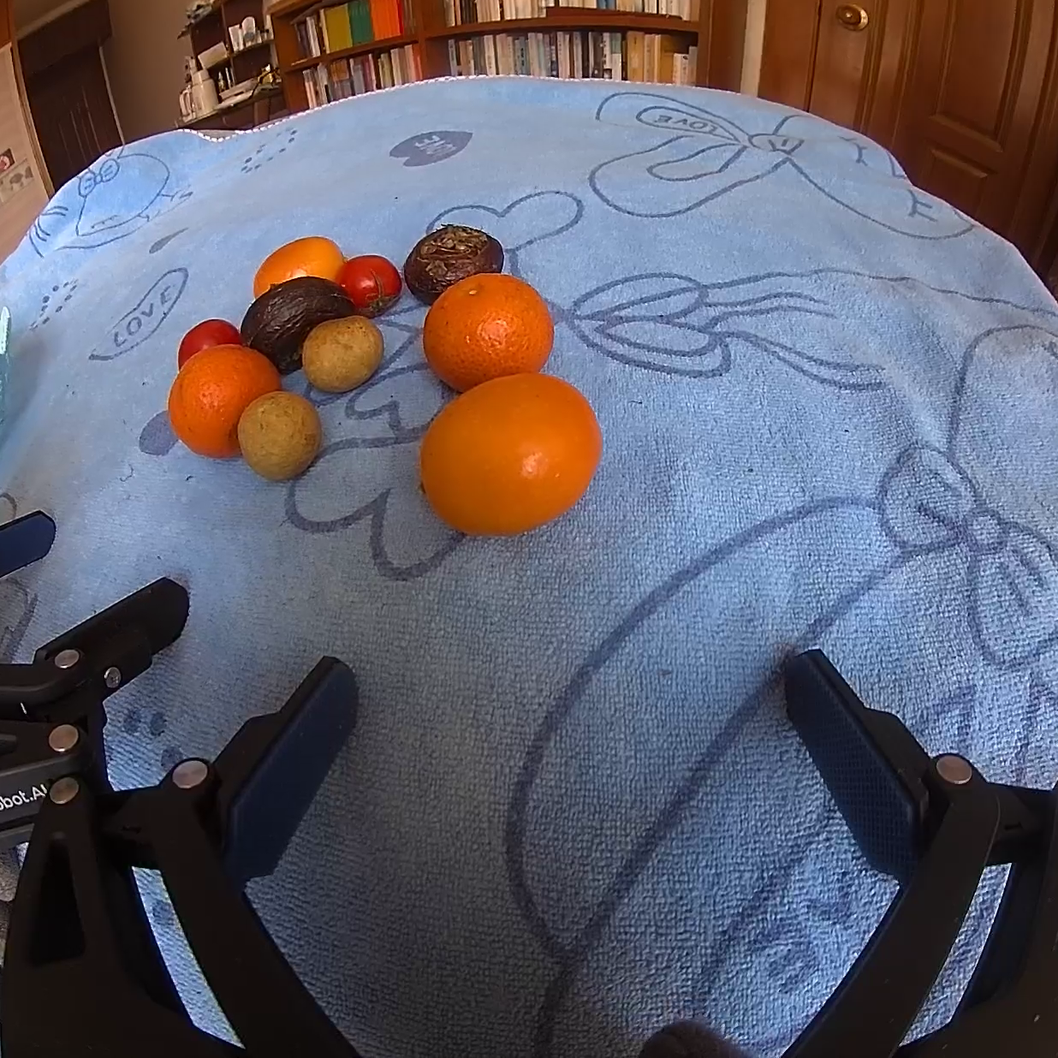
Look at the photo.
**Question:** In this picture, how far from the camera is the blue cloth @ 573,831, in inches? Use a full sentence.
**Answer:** From where the picture was taken, the blue cloth @ 573,831 is about 3.6 in away.

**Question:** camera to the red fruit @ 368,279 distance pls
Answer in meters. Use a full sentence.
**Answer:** The distance from the camera to the red fruit @ 368,279 is 0.179 m.

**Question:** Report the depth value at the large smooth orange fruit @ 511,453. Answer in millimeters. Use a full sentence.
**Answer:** Seen from the camera, the large smooth orange fruit @ 511,453 lies at a depth of 112 mm.

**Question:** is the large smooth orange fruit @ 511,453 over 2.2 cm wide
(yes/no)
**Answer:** yes

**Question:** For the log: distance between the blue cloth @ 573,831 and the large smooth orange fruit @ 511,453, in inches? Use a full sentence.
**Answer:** In the real scene, the blue cloth @ 573,831 and the large smooth orange fruit @ 511,453 are separated by 3.2 in, point to point.

